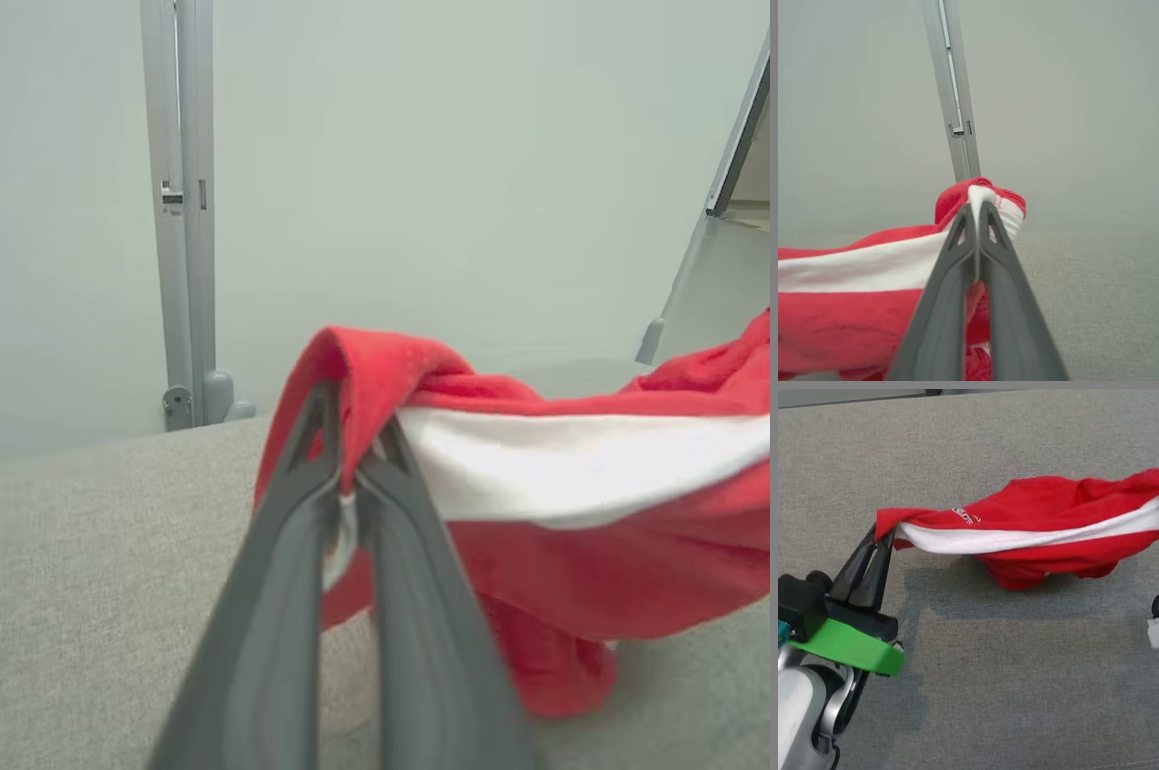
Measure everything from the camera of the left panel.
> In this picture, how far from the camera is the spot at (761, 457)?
Around 14.2cm.
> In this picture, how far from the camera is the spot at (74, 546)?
Around 27.7cm.
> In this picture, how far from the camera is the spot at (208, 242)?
Around 61.9cm.
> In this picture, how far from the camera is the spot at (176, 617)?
Around 24.9cm.
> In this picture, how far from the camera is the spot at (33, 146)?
Around 46.8cm.
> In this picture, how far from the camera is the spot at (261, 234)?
Around 65.0cm.
